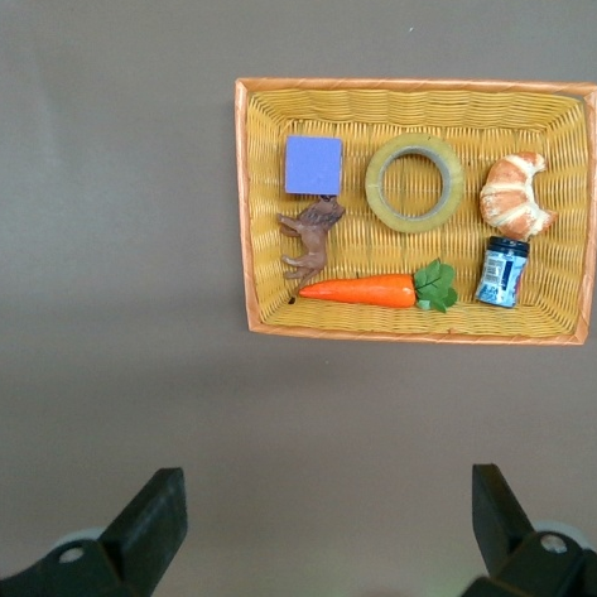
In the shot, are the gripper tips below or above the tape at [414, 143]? In the shot, the gripper tips are below the tape at [414, 143].
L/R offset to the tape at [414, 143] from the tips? About 7.2 cm to the right.
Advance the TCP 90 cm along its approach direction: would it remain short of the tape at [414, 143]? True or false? False
